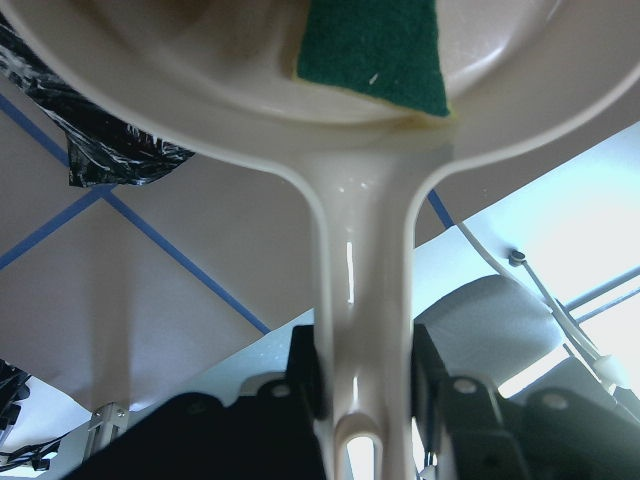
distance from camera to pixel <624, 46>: 5.9 in
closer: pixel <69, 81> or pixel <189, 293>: pixel <69, 81>
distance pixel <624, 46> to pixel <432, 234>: 13.8 in
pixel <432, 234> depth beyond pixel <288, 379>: 14.9 in
